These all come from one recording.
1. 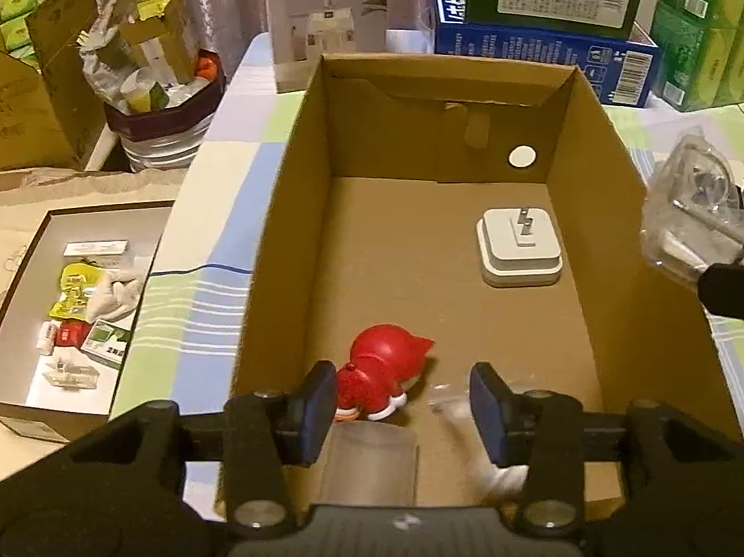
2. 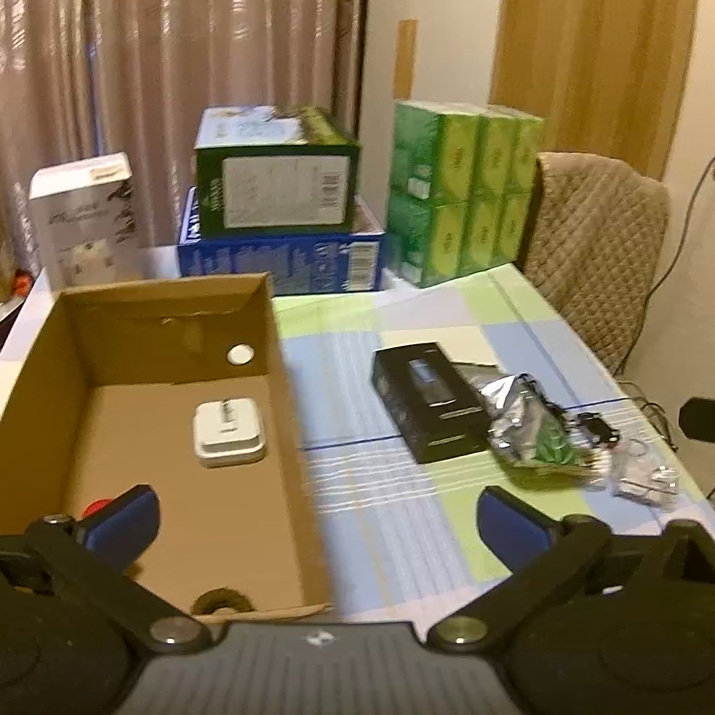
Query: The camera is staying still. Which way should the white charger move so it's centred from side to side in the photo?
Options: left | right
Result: right
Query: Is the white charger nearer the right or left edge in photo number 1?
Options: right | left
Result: right
